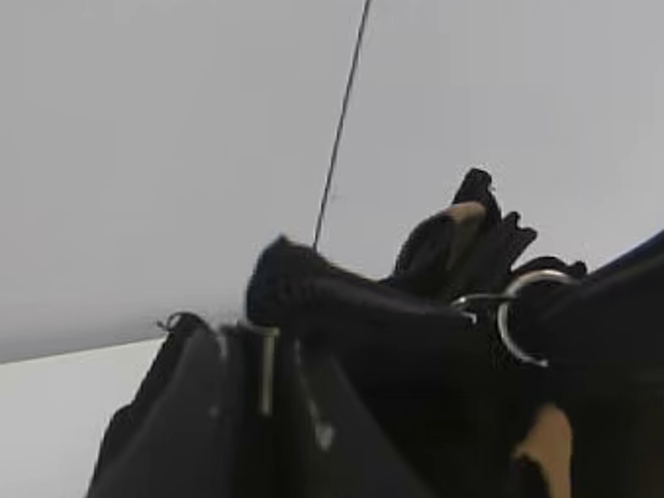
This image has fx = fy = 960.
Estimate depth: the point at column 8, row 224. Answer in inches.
20.7 in
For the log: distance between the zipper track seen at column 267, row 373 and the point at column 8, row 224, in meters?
0.454 m
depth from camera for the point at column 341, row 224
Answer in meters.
0.666 m
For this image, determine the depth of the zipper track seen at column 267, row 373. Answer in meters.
0.108 m
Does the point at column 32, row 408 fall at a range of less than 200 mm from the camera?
No
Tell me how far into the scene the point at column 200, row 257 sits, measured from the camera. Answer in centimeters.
61.4 cm
